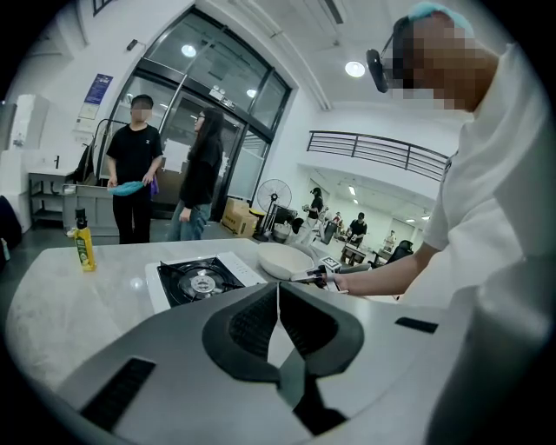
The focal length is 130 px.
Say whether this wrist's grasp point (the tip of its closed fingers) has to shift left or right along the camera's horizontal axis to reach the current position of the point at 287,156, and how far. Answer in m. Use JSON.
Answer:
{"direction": "right", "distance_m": 0.327}

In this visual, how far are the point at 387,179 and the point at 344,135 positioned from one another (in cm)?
190.3

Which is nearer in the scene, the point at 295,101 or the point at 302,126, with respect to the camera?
the point at 295,101

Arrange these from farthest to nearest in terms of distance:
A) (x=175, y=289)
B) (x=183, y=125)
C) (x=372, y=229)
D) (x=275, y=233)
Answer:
(x=372, y=229) > (x=275, y=233) > (x=183, y=125) > (x=175, y=289)

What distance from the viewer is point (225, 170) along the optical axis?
2837 mm

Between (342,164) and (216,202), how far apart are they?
11.662ft

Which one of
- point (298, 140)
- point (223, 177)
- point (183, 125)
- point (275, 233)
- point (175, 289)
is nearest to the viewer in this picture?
point (175, 289)

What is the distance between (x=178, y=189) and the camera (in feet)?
7.28

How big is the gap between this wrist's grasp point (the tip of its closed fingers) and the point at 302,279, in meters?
0.32

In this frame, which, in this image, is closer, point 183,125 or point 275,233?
point 183,125

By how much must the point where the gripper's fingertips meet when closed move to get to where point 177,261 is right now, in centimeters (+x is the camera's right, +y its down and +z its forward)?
(-32.8, 7.6, 24.4)

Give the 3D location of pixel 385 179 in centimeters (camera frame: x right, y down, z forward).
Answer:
(271.7, -104.9, 267.0)

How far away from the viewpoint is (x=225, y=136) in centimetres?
250.2

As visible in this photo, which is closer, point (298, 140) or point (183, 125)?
point (183, 125)

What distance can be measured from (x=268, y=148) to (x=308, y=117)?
2.00 metres

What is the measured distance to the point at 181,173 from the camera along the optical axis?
2141mm

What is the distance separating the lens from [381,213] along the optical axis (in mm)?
4925

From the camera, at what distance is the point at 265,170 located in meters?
3.56

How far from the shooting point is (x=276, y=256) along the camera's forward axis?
2.439ft

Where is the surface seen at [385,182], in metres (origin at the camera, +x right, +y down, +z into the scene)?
(2.708, -0.980, 2.672)

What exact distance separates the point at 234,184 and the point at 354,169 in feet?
10.60

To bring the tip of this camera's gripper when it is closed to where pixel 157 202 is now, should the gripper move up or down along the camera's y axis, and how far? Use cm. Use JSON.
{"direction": "up", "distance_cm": 40.1}

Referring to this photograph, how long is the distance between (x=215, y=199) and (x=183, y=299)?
118.97 inches

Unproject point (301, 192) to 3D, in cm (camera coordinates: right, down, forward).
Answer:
(97.7, -113.2, 505.6)

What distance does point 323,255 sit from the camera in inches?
144.61

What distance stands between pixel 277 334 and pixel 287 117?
173.99 inches

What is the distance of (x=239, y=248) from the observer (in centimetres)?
76.7
